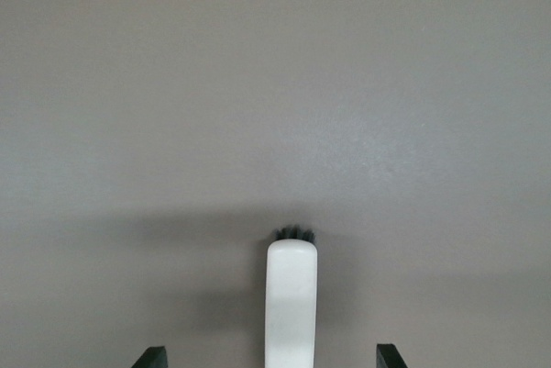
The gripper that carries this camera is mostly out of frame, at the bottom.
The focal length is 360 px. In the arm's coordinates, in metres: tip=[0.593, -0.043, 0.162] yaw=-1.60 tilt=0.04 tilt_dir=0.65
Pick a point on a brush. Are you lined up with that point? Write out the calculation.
Brush: pixel (292, 256)
Where the gripper would land: (283, 288)
Gap right in the picture ≈ 0.007 m
Gap up in the picture ≈ 0.024 m
Picture right, in the arm's axes = (cos(yaw), sin(yaw)) = (cos(-1.60), sin(-1.60)) = (-0.029, -1.000)
Picture up, in the arm's axes = (-sin(yaw), cos(yaw)) = (1.000, -0.029)
Move = gap right × picture right + gap up × picture up = 0.007 × (-0.029, -1.000) + 0.024 × (1.000, -0.029) = (0.024, -0.008) m
Target = tip + move = (0.593, -0.043) + (0.024, -0.008) = (0.617, -0.051) m
Distance to move = √(0.024² + (-0.008)²) = 0.025 m
Lined up (within 0.02 m)? 0.025 ≥ 0.02, so no
